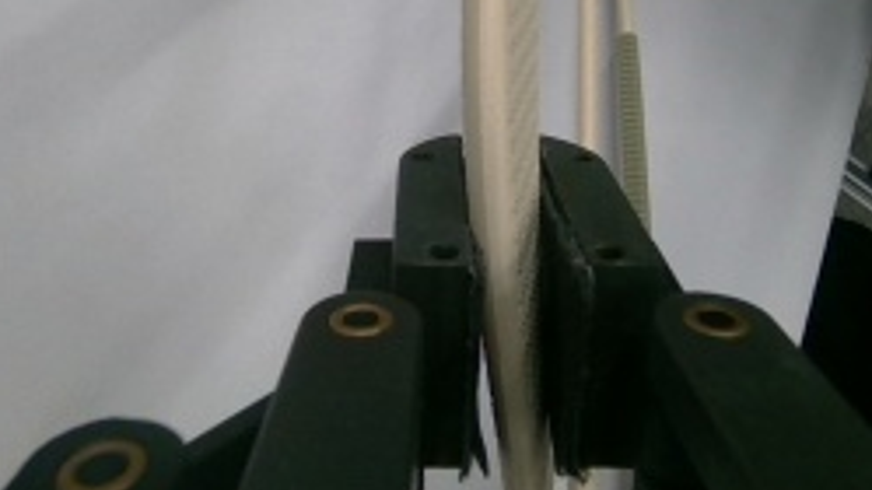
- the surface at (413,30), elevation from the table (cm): 0.0
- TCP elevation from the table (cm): 5.6
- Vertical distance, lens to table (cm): 14.8
